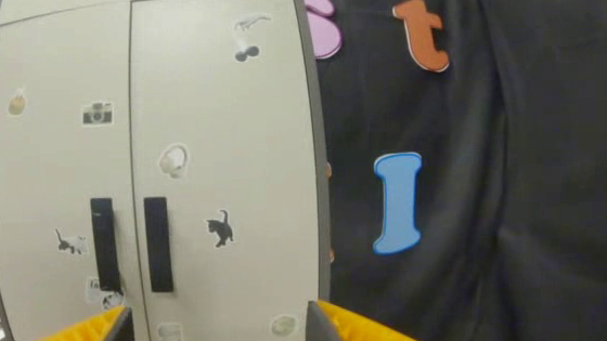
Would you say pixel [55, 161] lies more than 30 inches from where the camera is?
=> No
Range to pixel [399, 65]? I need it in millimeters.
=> 978
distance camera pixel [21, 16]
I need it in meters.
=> 0.388
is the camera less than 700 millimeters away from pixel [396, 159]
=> No
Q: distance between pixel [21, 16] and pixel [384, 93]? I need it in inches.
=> 35.7
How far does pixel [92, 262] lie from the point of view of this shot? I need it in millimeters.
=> 428
